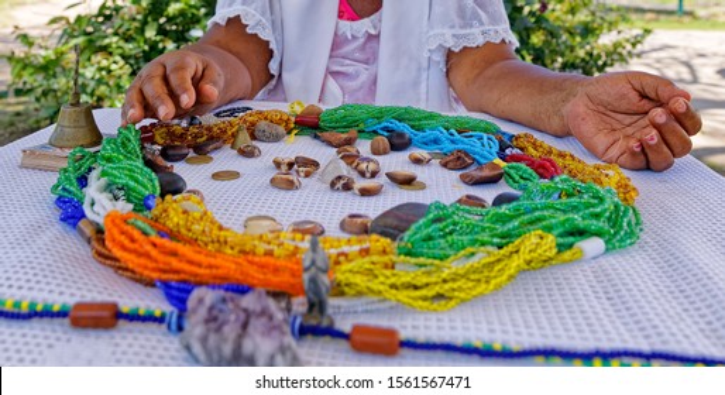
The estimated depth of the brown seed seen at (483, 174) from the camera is 989 millimeters.
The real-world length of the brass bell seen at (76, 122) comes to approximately 94 millimeters.
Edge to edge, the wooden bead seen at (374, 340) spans 17 millimeters.
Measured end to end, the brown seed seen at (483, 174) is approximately 39 millimeters.
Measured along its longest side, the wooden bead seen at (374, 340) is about 32 millimeters.
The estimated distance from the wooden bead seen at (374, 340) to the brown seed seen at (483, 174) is 316 millimeters.
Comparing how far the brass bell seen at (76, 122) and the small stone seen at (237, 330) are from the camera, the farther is the brass bell.
